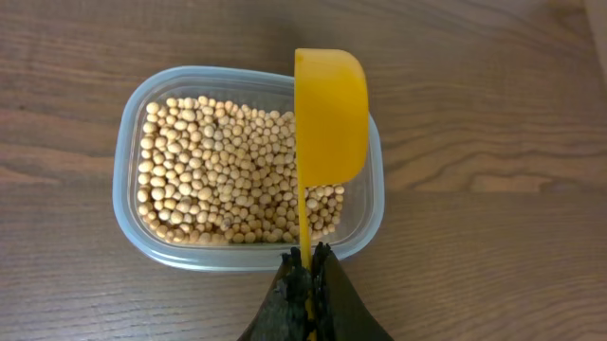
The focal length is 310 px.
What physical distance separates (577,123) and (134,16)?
1.785 ft

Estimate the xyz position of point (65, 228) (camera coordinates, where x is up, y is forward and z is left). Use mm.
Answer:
(-41, 208, 160)

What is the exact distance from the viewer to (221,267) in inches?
6.63

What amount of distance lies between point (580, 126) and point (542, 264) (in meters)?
0.220

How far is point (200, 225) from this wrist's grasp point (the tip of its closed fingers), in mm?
107

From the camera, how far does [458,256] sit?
11.83 inches

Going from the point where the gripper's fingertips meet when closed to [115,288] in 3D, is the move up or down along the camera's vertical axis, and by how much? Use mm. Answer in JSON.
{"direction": "down", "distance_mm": 47}

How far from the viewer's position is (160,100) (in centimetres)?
18.3

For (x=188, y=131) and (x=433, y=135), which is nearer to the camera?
(x=188, y=131)

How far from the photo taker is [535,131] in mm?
384

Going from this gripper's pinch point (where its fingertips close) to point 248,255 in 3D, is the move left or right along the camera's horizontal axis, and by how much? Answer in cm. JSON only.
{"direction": "left", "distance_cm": 3.0}

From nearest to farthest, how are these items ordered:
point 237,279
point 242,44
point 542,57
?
point 237,279 < point 242,44 < point 542,57

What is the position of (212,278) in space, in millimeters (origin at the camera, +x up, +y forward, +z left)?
(-82, 230, 65)

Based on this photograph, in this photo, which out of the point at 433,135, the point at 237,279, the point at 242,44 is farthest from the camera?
the point at 433,135

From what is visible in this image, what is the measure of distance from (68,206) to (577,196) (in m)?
0.527

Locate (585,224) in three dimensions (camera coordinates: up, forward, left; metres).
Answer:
(-0.067, 0.367, -0.343)

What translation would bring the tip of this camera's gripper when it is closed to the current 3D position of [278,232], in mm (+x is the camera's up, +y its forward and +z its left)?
(-8, 111, 15)

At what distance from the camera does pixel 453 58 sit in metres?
0.369

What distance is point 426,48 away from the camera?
0.357m

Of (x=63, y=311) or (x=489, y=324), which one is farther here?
(x=489, y=324)

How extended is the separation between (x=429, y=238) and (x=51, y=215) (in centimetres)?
30.8

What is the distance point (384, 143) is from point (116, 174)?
0.234m

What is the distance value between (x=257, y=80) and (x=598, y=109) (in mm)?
517

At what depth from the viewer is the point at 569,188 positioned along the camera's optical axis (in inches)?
14.76

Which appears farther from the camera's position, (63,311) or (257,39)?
(257,39)

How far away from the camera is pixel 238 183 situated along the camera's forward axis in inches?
7.95

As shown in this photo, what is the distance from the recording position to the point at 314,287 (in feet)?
0.258
